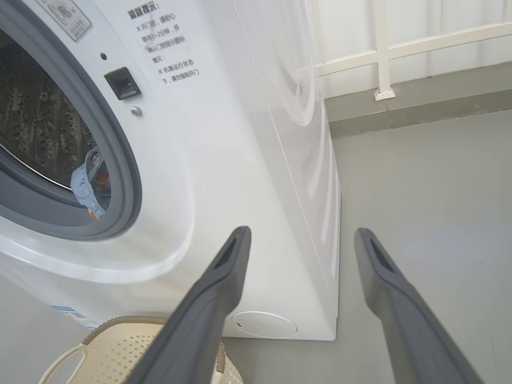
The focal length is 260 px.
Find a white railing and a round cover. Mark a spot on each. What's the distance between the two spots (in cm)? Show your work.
White railing: pixel (380, 53), depth ≈ 75.5 cm
Round cover: pixel (264, 324), depth ≈ 38.5 cm
Offset across the image ≈ 66.3 cm
Depth offset = 75.5 − 38.5 = 37.0 cm
Straight-line distance = √(offset across the image² + depth offset²) = √(66.3² + 37.0²) = 75.9 cm
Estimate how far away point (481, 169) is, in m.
0.583
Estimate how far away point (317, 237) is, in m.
0.342
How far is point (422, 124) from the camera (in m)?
0.764
